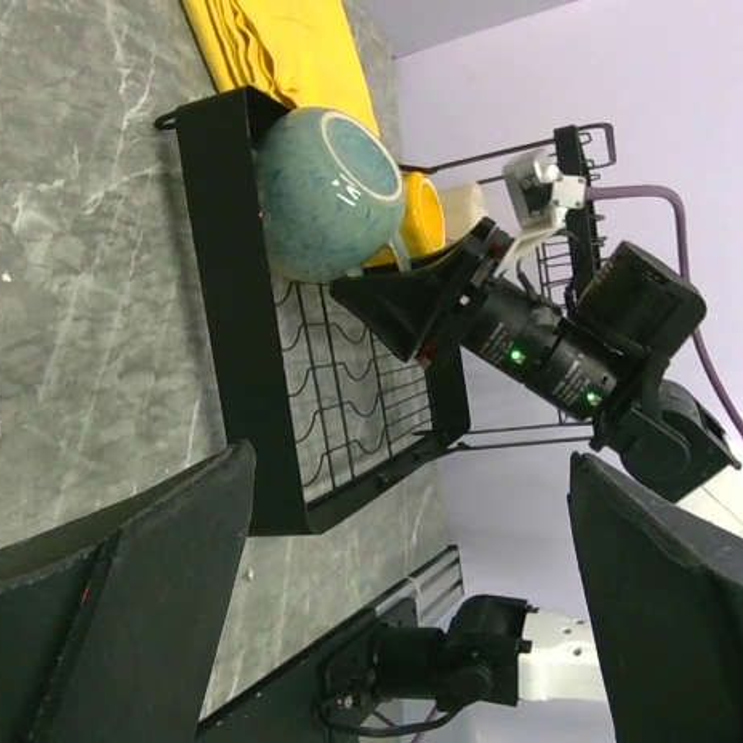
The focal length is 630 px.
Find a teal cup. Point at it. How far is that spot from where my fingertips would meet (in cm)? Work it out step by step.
Where the fingertips would meet: pixel (409, 462), depth ~ 14.9 cm
Teal cup: pixel (329, 180), depth ~ 39.8 cm
Ahead = object depth - fingertip depth = 39.8 - 14.9 = 24.9 cm
Right of the fingertips ~ -6.1 cm
Down from the fingertips ~ -15.0 cm
Straight-line distance = sqrt(ahead**2 + right**2 + down**2) = sqrt(24.9**2 + (-6.1)**2 + (-15.0)**2) = 29.7 cm
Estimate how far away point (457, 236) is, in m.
0.623
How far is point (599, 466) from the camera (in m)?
0.128
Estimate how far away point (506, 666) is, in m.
0.514
